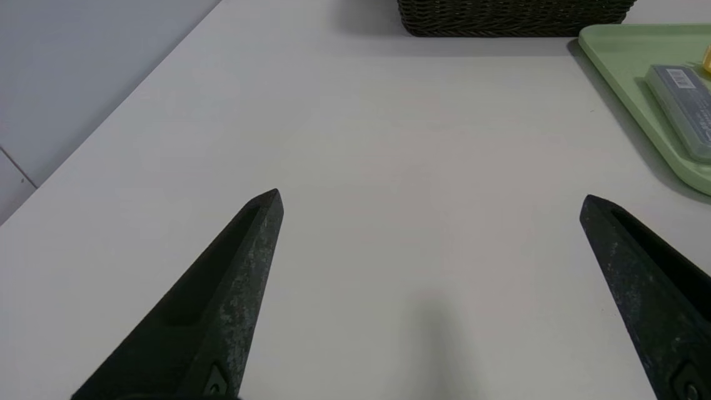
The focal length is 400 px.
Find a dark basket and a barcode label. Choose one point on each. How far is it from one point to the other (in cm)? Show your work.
Dark basket: pixel (443, 12), depth: about 41.1 cm
Barcode label: pixel (682, 80), depth: about 32.3 cm
Gap across the image: about 21.0 cm
Depth gap = 41.1 - 32.3 = 8.8 cm
Total distance = sqrt(gap across the image^2 + depth gap^2) = sqrt(21.0^2 + 8.8^2) = 22.8 cm
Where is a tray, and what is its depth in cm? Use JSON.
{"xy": [623, 48], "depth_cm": 40.6}
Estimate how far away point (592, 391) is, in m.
0.171
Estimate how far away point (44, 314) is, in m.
0.202
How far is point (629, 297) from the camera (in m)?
0.097
